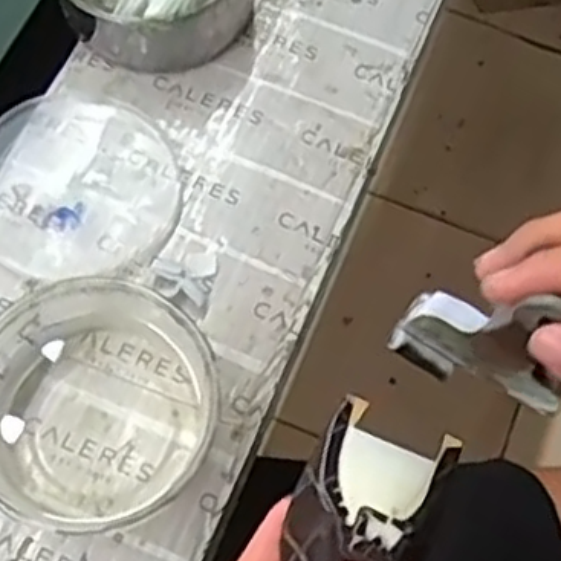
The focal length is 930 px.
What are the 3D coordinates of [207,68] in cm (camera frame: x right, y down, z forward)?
(-4.5, -13.1, 57.3)

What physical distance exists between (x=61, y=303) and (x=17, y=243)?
8.4cm

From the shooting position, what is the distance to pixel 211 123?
557mm

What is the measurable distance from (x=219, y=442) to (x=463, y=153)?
1148mm

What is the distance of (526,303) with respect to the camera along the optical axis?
11.12 inches

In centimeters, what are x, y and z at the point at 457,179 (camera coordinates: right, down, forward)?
(29.4, -16.7, 153.0)

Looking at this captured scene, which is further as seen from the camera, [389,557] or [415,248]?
[415,248]

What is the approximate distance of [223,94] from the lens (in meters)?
0.57

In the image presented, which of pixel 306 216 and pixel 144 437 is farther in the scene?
pixel 306 216

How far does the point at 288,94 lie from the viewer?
568mm

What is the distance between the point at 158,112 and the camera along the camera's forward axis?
1.830 feet

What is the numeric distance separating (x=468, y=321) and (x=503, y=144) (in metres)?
1.31

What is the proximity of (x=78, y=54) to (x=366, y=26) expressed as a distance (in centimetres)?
18.1

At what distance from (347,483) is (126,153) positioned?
11.40 inches

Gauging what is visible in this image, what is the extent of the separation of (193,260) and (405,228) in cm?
99.5

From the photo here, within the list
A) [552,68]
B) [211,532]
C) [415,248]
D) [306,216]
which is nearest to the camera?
[211,532]

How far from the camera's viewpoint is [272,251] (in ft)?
1.73

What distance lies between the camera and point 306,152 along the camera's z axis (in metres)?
0.55

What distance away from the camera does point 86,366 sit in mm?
487

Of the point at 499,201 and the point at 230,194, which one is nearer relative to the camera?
the point at 230,194

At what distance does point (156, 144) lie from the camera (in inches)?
21.61

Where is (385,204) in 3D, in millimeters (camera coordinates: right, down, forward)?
(170, -123, 1492)

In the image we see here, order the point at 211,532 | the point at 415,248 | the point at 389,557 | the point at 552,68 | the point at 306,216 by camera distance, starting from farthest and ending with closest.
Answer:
the point at 552,68 → the point at 415,248 → the point at 306,216 → the point at 211,532 → the point at 389,557
